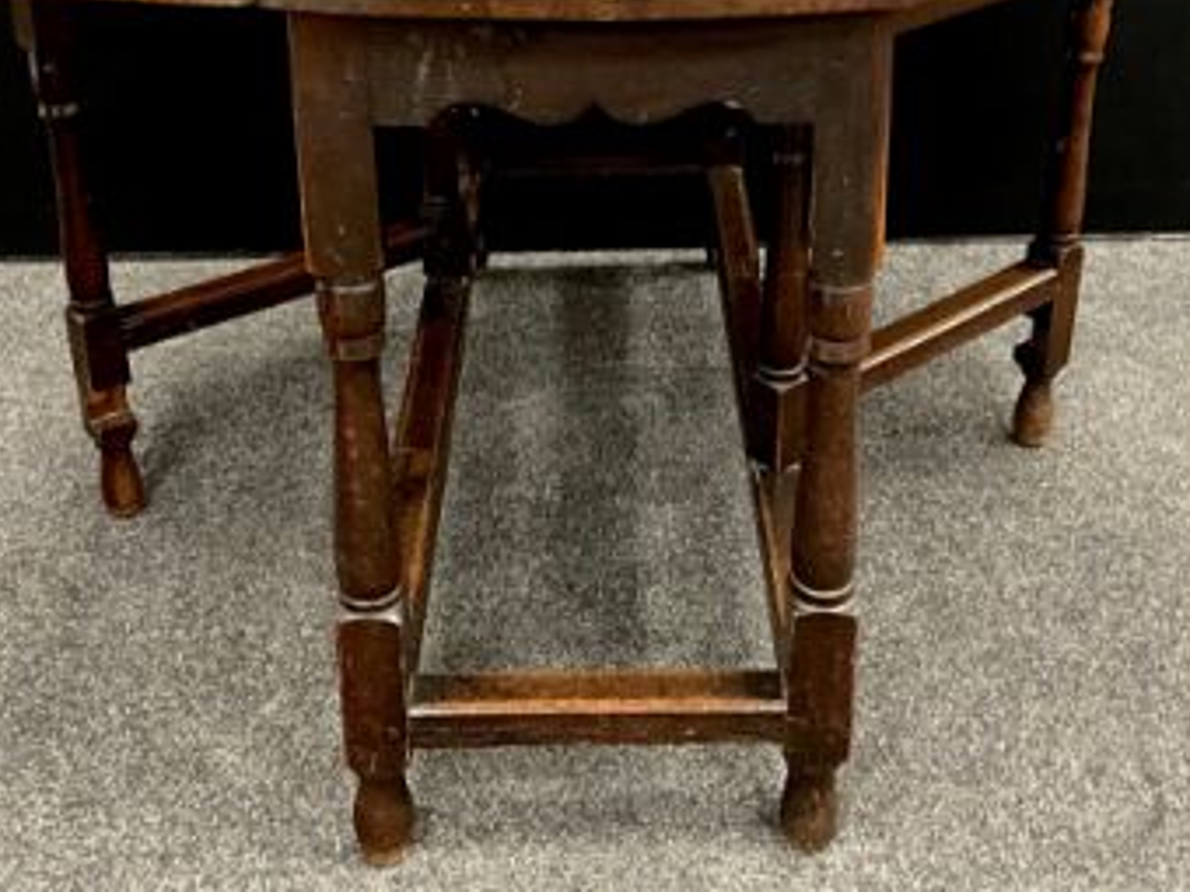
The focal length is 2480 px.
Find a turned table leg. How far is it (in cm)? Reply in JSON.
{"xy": [355, 435], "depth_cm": 195.2}
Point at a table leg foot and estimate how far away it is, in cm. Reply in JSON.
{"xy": [117, 456], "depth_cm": 256.4}
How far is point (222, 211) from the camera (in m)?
3.18
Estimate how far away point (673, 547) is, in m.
2.49
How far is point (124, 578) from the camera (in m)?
2.47
